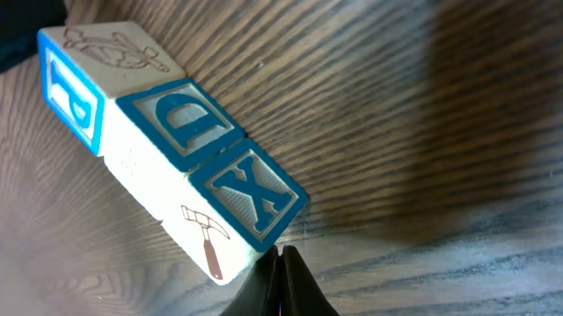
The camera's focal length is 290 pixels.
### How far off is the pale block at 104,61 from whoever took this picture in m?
0.084

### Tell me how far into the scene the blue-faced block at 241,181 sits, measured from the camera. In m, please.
0.086

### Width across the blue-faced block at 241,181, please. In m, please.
0.029

